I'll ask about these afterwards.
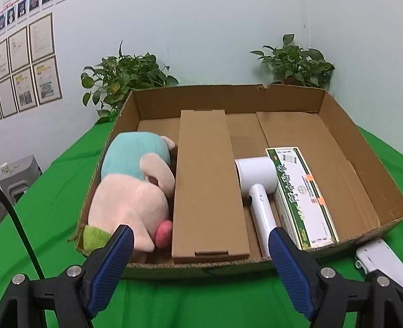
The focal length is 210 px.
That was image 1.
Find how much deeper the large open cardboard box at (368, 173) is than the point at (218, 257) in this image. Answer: Approximately 9.3 cm.
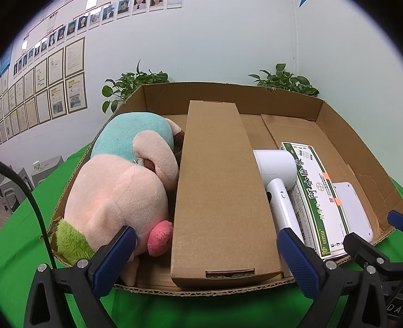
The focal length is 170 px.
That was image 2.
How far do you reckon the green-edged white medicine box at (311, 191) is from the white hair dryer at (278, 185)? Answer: The distance is about 4.6 cm.
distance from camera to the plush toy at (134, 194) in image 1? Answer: 21.0 cm, roughly.
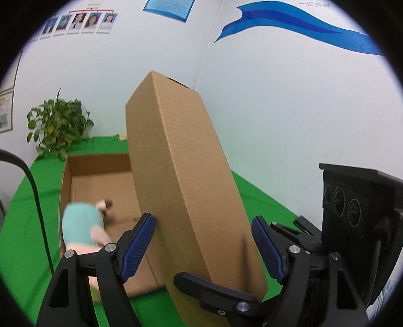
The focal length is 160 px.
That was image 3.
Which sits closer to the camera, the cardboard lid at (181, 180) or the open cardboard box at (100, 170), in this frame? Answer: The cardboard lid is closer to the camera.
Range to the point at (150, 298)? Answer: That's 19.7 cm.
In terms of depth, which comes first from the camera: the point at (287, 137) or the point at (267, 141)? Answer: Going with the point at (287, 137).
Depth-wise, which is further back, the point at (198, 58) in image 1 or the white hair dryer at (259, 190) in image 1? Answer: The point at (198, 58) in image 1, by depth.
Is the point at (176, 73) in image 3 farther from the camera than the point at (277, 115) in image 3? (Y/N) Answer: Y.
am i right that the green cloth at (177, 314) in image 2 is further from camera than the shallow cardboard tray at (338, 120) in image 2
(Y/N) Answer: N.
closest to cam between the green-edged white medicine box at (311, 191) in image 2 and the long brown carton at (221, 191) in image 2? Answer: The nearer one is the long brown carton.
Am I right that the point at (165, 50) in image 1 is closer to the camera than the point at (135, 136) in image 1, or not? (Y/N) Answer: N.
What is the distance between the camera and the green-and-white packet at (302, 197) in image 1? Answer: Estimated at 26.8 cm.
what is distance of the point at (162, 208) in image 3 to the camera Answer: I'd estimate 11.0 cm.
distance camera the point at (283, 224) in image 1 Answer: Approximately 26.4 cm.
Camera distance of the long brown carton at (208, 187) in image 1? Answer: The depth is 25.1 cm.
